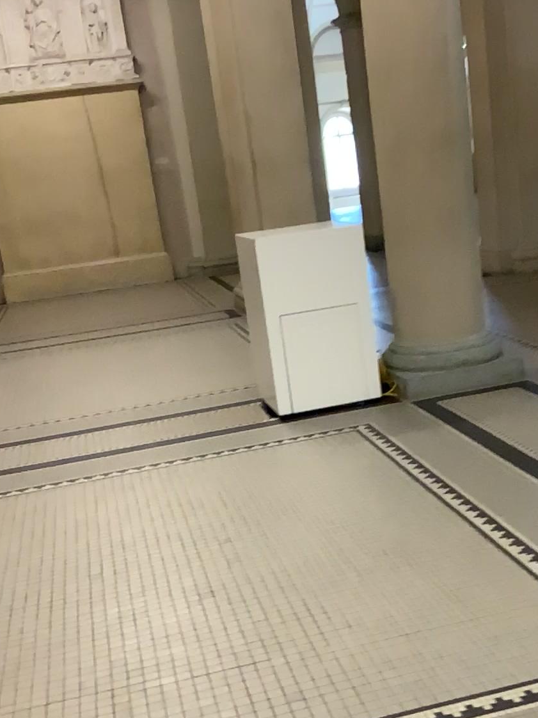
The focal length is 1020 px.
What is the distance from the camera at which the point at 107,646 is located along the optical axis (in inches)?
122

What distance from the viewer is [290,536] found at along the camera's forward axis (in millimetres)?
3845

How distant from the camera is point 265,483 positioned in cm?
454

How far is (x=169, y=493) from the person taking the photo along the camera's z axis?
15.2 feet

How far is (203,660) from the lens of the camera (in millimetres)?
2925

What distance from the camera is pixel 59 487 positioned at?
497 centimetres

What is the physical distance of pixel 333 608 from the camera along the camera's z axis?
3151mm

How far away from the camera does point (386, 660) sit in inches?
109
